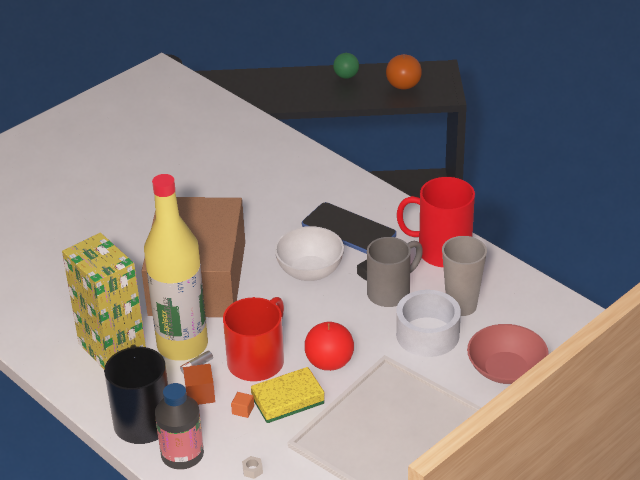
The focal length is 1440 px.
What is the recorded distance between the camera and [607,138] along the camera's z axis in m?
4.11

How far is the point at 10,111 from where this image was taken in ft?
14.07

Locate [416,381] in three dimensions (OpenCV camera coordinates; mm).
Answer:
(138, 202, 2050)

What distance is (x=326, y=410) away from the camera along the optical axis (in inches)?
78.75

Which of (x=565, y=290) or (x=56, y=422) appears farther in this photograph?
(x=56, y=422)

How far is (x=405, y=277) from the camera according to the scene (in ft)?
7.07

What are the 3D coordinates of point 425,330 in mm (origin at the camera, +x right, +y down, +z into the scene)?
(152, 130, 2065)

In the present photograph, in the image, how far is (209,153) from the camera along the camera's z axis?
249.4cm

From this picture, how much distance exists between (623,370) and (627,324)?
0.243ft

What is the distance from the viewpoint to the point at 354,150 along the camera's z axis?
4092 millimetres

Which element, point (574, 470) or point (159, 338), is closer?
point (574, 470)

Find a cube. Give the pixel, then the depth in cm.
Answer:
(199, 383), 200.6 cm

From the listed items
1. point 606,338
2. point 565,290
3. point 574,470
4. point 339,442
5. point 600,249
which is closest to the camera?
point 606,338

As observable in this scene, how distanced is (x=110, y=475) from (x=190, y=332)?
3.945 ft

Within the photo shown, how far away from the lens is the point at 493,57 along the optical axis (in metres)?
4.45

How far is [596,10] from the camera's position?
15.267 ft

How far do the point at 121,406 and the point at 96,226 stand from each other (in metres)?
0.49

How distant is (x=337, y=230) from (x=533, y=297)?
0.34 m
